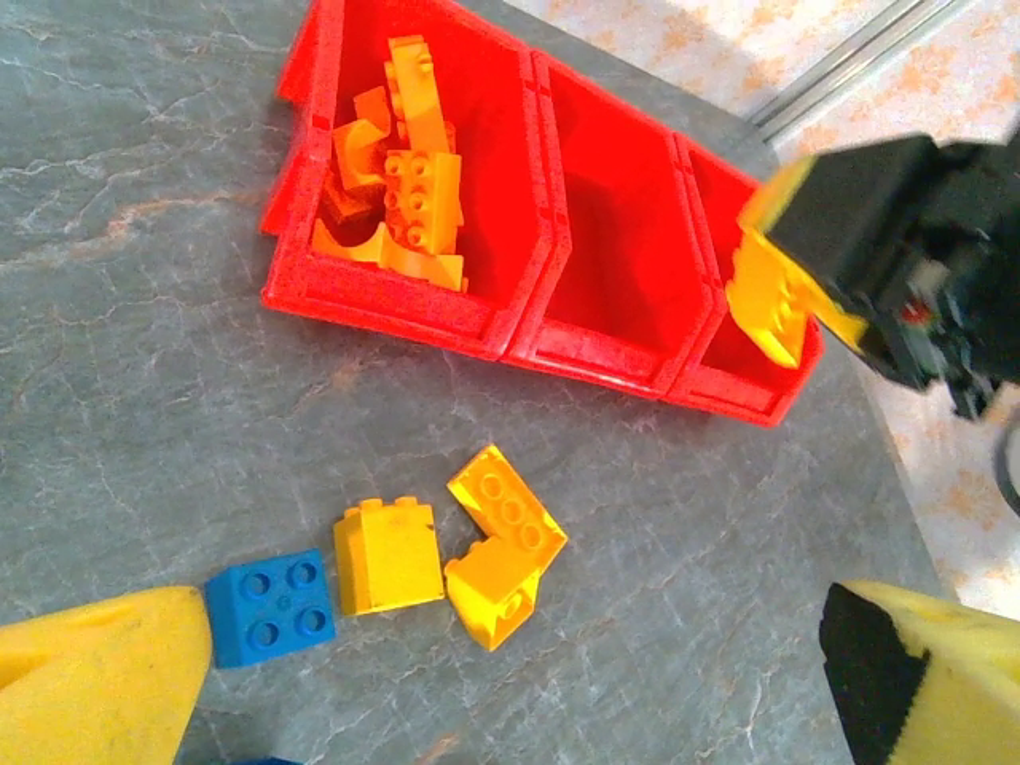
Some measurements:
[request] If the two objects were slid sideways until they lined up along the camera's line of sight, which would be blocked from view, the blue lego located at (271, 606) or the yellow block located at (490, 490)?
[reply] The yellow block.
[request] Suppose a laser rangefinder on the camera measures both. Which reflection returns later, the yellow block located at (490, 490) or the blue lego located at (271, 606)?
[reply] The yellow block.
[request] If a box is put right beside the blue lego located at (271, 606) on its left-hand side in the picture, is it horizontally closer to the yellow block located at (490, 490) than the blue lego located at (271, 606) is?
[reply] No.
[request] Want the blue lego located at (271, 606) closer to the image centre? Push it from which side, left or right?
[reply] Left.
